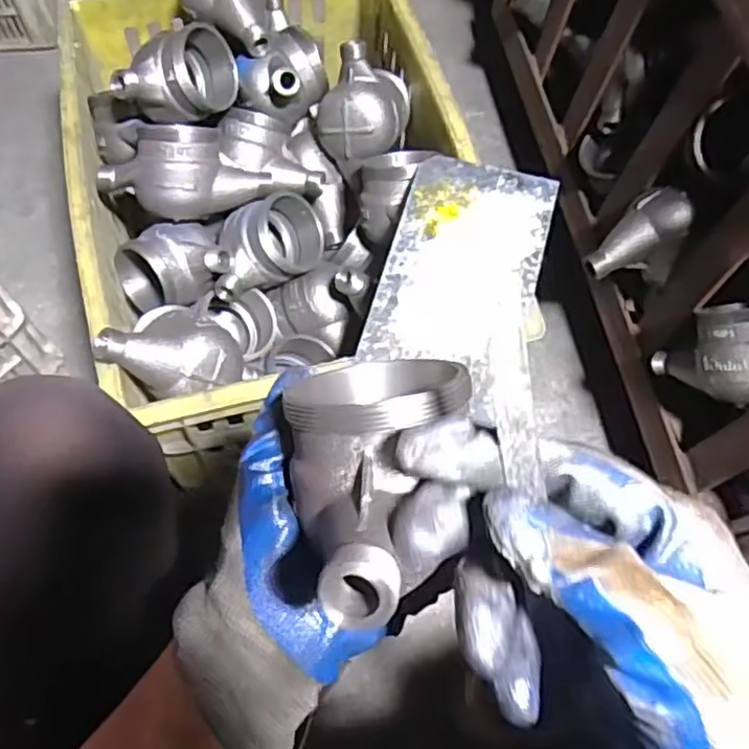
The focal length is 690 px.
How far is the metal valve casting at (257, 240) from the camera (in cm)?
66.9
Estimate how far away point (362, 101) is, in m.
0.64
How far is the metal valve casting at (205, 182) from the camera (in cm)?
65.1
